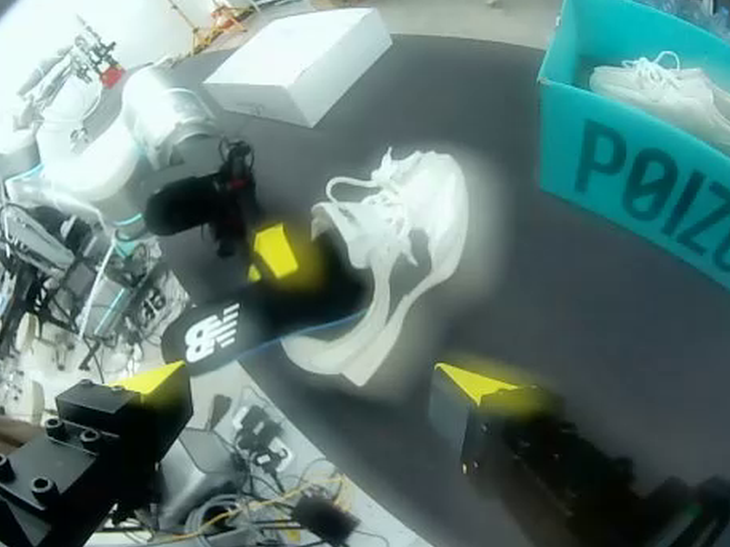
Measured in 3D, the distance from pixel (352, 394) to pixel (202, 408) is 1252 mm.
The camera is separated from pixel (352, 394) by 354 mm.
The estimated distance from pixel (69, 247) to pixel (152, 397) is 2528 mm.
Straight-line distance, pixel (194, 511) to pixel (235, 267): 927 mm.
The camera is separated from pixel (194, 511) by 805 mm.
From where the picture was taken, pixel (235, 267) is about 496 mm away.
